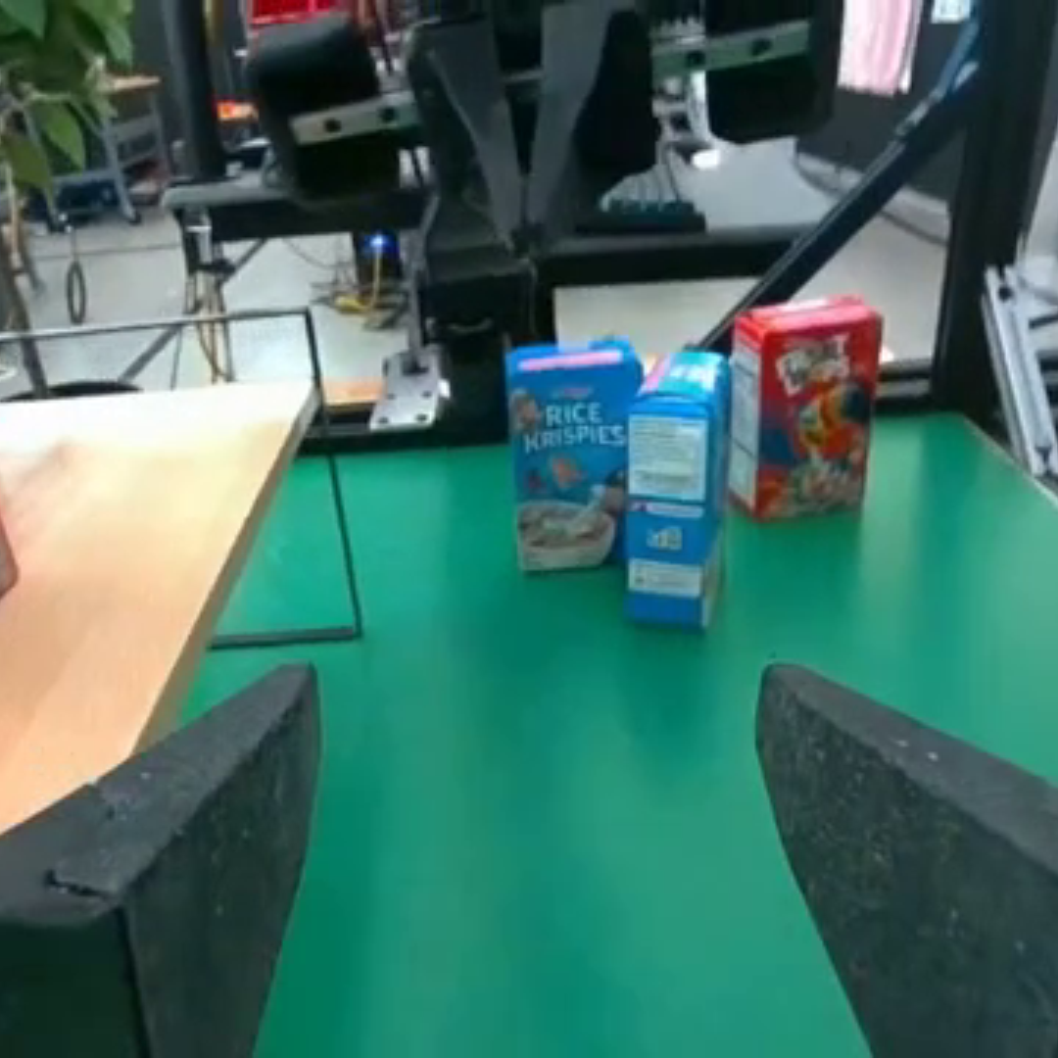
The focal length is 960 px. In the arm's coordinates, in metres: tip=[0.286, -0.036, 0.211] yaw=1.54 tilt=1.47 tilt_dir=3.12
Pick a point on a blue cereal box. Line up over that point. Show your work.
Blue cereal box: at (568, 380)
Where the gripper would land: below the image
Error right in the image: about 0.043 m
Error up in the image: about 0.400 m
Image right, in the arm's axes = (cos(yaw), sin(yaw)) = (cos(1.54), sin(1.54)) = (0.031, 1.000)
Image up, in the arm's axes = (-sin(yaw), cos(yaw)) = (-1.000, 0.031)
Move = error right * image right + error up * image up = 0.043 * (0.031, 1.000) + 0.400 * (-1.000, 0.031) = (-0.399, 0.055) m
New position = tip + move = (0.286, -0.036) + (-0.399, 0.055) = (-0.113, 0.019) m
Distance to move = sqrt((-0.399)^2 + 0.055^2) = 0.403 m
Lined up before the move (within 0.02 m)? 0.403 >= 0.02, so no
